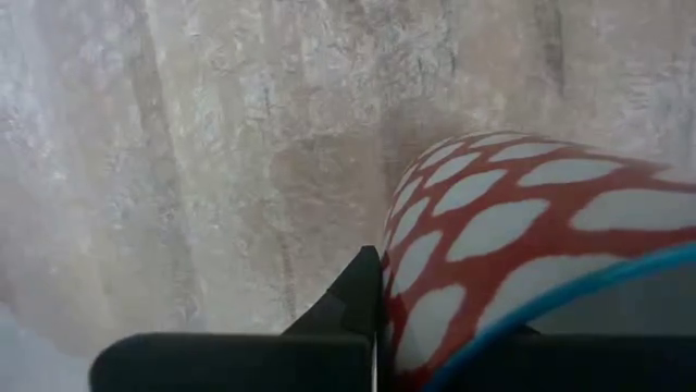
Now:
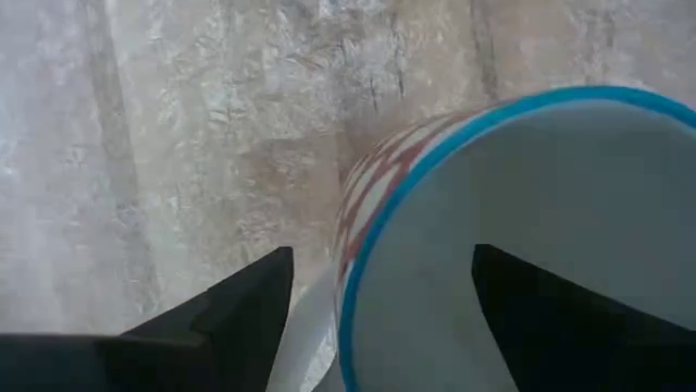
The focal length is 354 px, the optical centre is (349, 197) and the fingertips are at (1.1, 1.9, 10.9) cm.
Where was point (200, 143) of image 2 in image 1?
[238, 141]
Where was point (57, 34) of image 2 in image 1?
[96, 33]
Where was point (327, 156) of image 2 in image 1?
[371, 151]
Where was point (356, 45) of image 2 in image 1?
[402, 30]
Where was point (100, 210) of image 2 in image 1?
[142, 214]
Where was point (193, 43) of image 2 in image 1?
[229, 37]
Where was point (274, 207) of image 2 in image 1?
[313, 206]
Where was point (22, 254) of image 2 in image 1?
[72, 257]
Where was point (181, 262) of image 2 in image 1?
[222, 267]
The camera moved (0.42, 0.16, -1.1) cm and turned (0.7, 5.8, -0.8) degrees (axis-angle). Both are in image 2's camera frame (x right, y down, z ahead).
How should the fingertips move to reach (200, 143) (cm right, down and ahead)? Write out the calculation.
Same point in image 1: (238, 141)
Lens distortion: small
Corrected for the turn = (238, 141) rotated by (-0.7, -5.8, 0.8) degrees = (198, 142)
Disparity in x = 198 - 200 = -2 px, too small to triangulate
Depth by eye ≈ 14.7 cm
Right of the camera = (x - centre x) × depth / focal length = (200 - 349) × 14.7 / 354 = -6.2 cm
Down from the camera = (y - centre y) × depth / focal length = (143 - 197) × 14.7 / 354 = -2.2 cm
Offset = (right, down, depth) - fingertips = (-6.2, -2.2, 14.7) - (1.1, 1.9, 10.9) = (-7.3, -4.1, 3.8) cm
Is that point where the fingertips would close? no
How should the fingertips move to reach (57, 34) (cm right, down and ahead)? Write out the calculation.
Same point in image 1: (96, 33)
Lens distortion: small
Corrected for the turn = (96, 33) rotated by (-0.7, -5.8, 0.8) degrees = (42, 21)
Disparity in x = 42 - 57 = -15 px
Pixels from centre = 42 - 349 = -307 px
Depth = (focal length × move right - pixels from centre × move ahead) / disparity = (354 × 0.42 - (-307) × (-1.1)) / (-15) = (148.68 - 337.7) / (-15) = -189.02 / (-15) = 12.6 cm
Right of the camera = (x - centre x) × depth / focal length = (57 - 349) × 12.6 / 354 = -10.4 cm
Down from the camera = (y - centre y) × depth / focal length = (34 - 197) × 12.6 / 354 = -5.8 cm
Offset = (right, down, depth) - fingertips = (-10.4, -5.8, 12.6) - (1.1, 1.9, 10.9) = (-11.5, -7.7, 1.7) cm
Is that point where the fingertips would close? no
